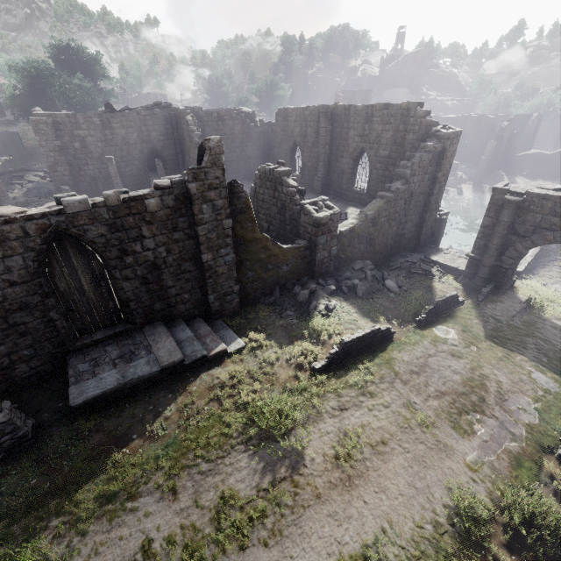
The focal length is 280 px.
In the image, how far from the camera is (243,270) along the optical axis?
39.3ft

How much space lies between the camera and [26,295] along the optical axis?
8.01m

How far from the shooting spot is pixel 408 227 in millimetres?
18422

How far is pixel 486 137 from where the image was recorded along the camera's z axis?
152ft

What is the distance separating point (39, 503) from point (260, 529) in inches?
196

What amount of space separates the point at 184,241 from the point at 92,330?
4.47 metres

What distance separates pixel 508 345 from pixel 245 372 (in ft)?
34.6

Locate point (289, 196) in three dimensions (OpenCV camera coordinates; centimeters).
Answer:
(48, -436, 1460)

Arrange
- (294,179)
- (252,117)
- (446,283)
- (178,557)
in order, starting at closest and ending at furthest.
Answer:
(178,557), (294,179), (446,283), (252,117)

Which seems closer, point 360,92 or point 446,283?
point 446,283

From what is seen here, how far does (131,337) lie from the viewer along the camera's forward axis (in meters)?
10.1

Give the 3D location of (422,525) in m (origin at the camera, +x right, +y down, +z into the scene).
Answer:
(3.04, 5.23, 5.99)

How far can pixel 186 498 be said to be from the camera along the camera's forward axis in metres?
6.26

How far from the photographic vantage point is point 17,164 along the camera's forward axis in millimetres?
33969

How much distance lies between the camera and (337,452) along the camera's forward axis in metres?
7.21

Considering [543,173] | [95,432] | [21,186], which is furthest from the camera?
[543,173]

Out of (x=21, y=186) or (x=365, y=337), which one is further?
(x=21, y=186)

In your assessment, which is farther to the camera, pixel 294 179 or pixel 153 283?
pixel 294 179

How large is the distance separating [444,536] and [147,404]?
8.09 m

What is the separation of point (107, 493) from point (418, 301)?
42.5ft

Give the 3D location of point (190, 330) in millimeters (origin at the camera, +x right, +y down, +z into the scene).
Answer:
(-3531, 1946, 11023)

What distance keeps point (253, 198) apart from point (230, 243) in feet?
25.6

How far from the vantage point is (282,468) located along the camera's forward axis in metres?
6.80
